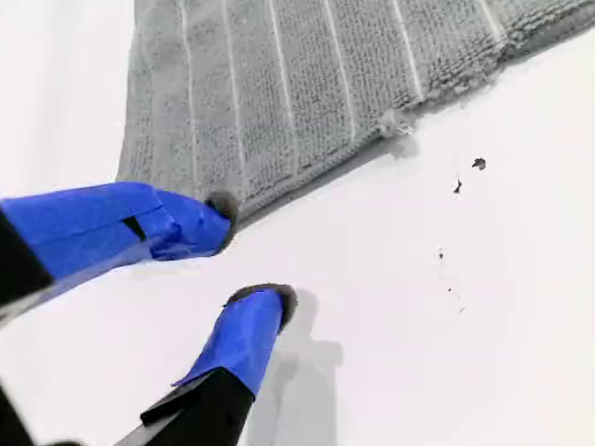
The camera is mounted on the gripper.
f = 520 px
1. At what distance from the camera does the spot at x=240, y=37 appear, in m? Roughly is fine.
0.24 meters
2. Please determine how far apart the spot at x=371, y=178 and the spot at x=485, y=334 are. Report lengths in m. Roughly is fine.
0.06 meters
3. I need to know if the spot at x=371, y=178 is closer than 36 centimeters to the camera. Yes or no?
yes
